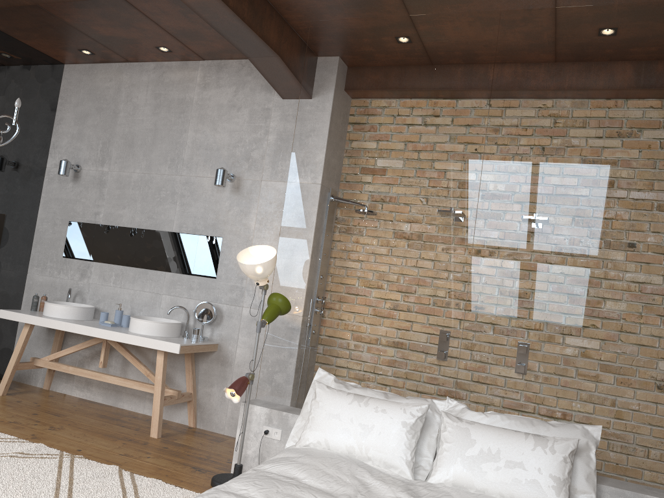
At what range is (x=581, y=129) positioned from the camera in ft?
11.8

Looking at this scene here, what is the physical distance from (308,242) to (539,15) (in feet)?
7.11

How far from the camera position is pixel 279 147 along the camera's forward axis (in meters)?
5.09

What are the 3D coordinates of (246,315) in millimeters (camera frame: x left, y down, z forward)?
(748, 579, 5005)

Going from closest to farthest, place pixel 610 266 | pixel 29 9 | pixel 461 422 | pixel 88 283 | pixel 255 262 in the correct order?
pixel 461 422, pixel 610 266, pixel 255 262, pixel 29 9, pixel 88 283

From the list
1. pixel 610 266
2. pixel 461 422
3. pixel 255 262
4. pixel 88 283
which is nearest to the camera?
pixel 461 422

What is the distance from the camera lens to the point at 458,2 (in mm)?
3846

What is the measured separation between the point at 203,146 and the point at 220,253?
1039 mm

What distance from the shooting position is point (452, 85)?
3.93 m

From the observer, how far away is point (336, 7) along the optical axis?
4.14m

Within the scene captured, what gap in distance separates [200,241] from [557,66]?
10.7 feet

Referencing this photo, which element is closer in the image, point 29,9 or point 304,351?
point 304,351

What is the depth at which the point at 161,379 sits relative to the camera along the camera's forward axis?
4.66 meters

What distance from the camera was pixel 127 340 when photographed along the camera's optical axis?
186 inches

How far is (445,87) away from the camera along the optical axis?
155 inches

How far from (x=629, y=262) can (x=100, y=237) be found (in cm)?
465

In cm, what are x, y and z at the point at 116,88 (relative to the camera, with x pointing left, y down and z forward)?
(220, -164, 586)

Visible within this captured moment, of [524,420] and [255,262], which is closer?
[524,420]

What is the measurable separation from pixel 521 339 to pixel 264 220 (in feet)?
8.03

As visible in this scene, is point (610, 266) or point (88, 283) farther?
point (88, 283)

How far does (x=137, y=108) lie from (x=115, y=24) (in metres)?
0.93

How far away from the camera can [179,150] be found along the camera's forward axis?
5.48 meters

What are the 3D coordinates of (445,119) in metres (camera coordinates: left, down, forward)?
(-0.77, -0.88, 3.92)
